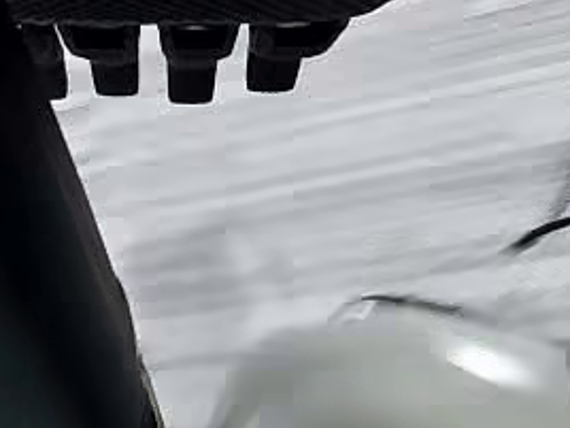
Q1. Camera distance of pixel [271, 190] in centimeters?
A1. Around 68.2 cm

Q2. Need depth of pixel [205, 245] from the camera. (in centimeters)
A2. Around 66.9 cm

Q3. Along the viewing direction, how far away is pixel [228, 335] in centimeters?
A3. Around 64.4 cm

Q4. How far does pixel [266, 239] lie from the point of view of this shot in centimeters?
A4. Around 66.8 cm

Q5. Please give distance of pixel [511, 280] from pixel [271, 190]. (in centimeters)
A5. Around 24.0 cm

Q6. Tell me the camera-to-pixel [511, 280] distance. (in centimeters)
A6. Around 65.5 cm

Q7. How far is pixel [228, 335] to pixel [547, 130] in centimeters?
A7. Around 37.1 cm

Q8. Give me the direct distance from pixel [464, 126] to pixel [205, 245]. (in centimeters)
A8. Around 28.7 cm

